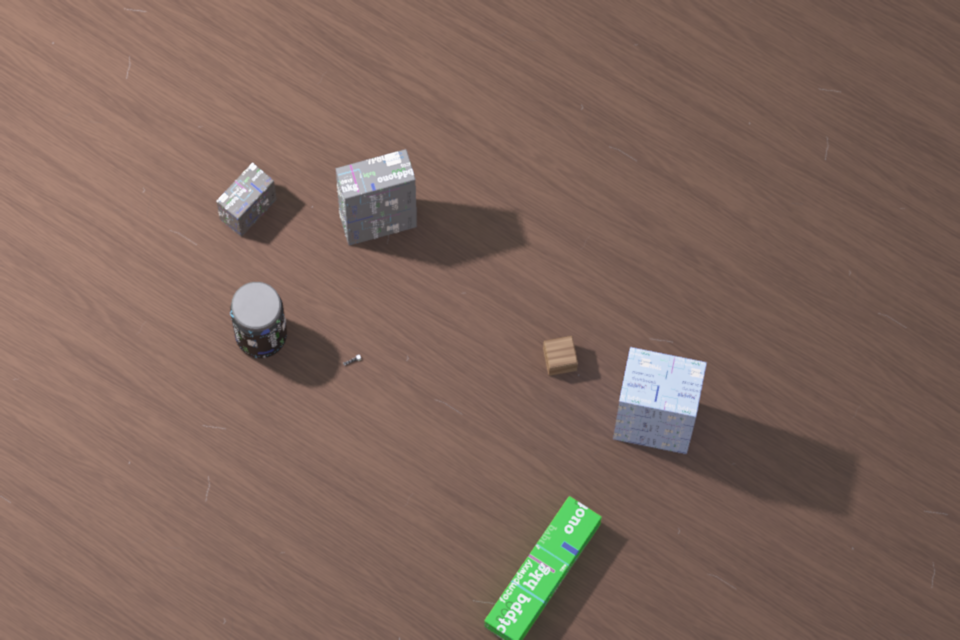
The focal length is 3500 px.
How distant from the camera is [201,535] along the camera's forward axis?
4159 mm

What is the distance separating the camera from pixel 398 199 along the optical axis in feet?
13.65

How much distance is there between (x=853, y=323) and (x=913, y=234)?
138mm

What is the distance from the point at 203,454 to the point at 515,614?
0.42m

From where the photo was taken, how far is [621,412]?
4.08 m

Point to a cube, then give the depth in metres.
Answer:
(560, 355), 4.193 metres

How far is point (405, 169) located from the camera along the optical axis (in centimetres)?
411.3

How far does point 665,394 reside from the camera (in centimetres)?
404.2

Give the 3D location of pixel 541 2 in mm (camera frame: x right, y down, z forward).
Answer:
(77, -396, 4365)

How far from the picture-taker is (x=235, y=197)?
13.814 ft

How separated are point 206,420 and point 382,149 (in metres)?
0.40

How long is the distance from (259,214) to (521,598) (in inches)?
22.79

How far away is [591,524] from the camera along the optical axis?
13.544 feet

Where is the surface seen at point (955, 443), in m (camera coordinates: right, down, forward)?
(0.571, 0.148, 4.201)

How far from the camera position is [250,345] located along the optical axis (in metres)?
4.17
